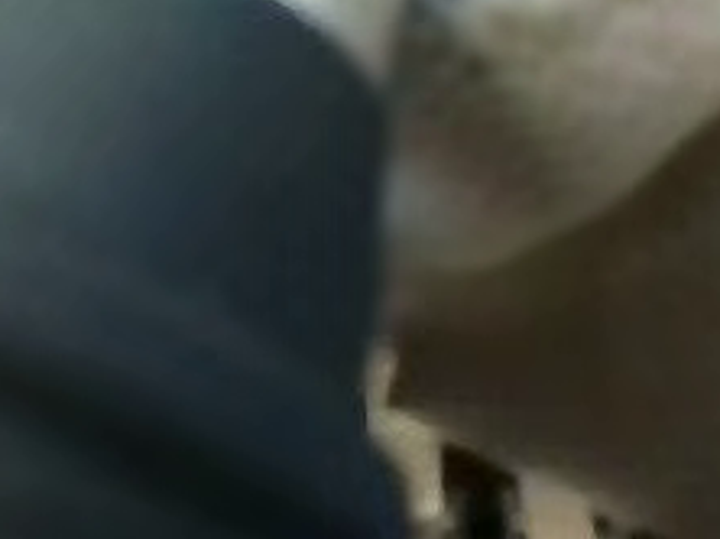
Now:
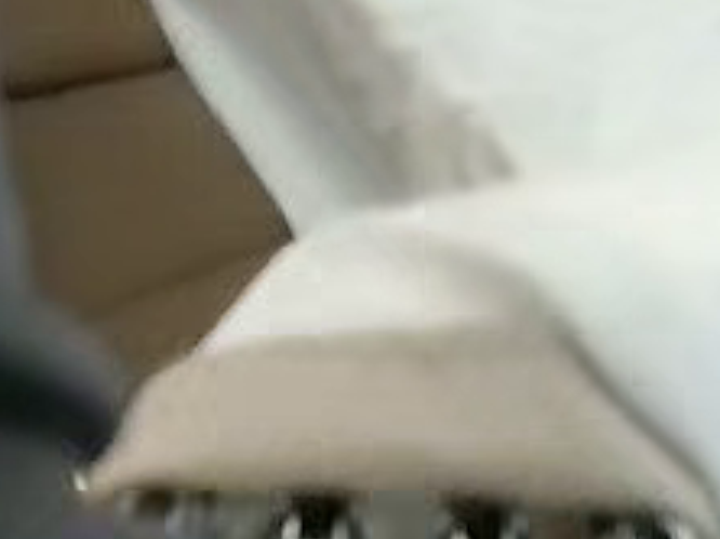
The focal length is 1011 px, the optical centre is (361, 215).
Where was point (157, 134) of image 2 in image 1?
out of view
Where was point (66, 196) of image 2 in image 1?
out of view
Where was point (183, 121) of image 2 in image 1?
out of view
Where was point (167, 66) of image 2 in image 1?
out of view
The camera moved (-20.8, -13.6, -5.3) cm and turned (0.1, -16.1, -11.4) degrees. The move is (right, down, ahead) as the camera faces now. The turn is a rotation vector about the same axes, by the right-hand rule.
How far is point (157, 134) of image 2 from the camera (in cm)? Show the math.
In image 1: out of view, so can't triangulate
Depth by eye ≈ 69.7 cm
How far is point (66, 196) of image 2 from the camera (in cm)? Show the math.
In image 1: out of view, so can't triangulate
Depth by eye ≈ 65.2 cm
